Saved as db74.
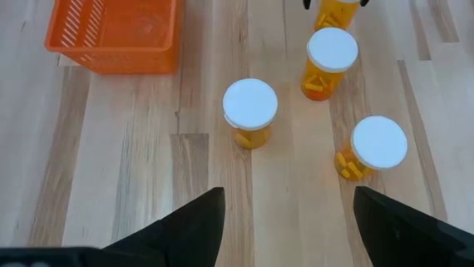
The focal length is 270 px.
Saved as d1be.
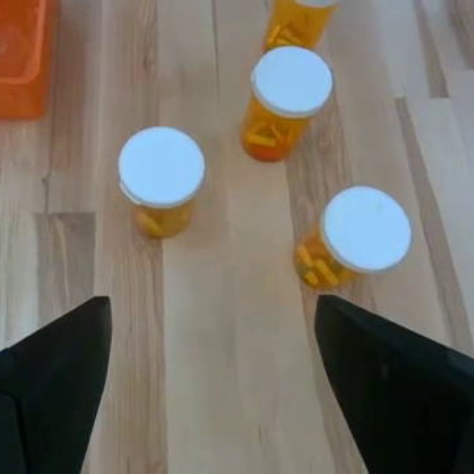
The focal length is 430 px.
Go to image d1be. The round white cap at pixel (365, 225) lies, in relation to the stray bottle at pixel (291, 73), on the right side of it in the image.
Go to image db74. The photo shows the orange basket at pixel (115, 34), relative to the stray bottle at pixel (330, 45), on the left.
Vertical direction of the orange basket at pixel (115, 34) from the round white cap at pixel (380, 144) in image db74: up
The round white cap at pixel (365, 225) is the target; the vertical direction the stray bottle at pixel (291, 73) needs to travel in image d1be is down.
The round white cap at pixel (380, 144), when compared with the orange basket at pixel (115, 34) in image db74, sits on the right.
